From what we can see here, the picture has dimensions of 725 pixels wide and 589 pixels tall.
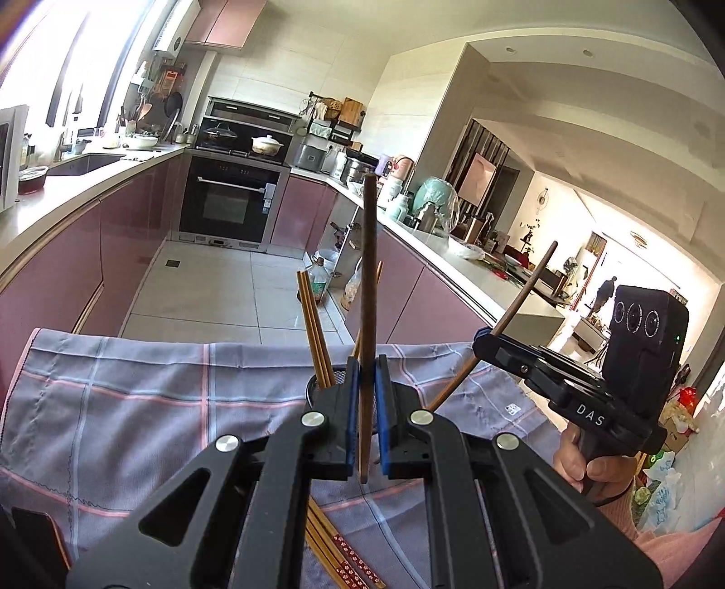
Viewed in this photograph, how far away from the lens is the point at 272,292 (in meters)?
1.92

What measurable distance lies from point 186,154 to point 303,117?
1200 millimetres

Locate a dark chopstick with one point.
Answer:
[368, 290]

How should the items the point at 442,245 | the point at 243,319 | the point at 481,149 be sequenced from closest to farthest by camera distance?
the point at 442,245 < the point at 243,319 < the point at 481,149

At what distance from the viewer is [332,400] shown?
9.2 cm

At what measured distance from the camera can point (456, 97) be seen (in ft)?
5.02

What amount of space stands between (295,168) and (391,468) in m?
2.32

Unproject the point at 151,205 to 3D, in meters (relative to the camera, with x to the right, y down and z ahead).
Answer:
(-1.258, -0.512, 1.218)

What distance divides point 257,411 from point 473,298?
2.540 ft

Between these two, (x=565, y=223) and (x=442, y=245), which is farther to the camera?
(x=565, y=223)

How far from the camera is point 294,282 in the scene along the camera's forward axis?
7.040 ft

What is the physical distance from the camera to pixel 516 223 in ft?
14.00

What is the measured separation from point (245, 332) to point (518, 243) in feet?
15.10

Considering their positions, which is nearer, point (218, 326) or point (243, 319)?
point (218, 326)

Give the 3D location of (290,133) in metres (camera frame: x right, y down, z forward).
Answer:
(-0.705, -1.490, 2.247)

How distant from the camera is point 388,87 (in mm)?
2146

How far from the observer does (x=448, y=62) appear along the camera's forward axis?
1446 mm

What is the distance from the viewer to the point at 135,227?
1019 mm
